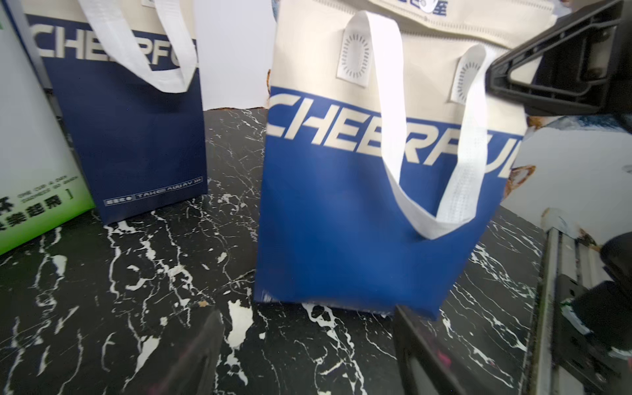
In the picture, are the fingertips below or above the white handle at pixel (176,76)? below
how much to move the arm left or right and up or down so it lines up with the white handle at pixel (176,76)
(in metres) left 0.125, then up 0.086
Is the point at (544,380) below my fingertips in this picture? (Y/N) Y
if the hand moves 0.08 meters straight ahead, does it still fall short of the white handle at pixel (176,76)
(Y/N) Y
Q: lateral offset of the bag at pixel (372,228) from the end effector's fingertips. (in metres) right 0.047
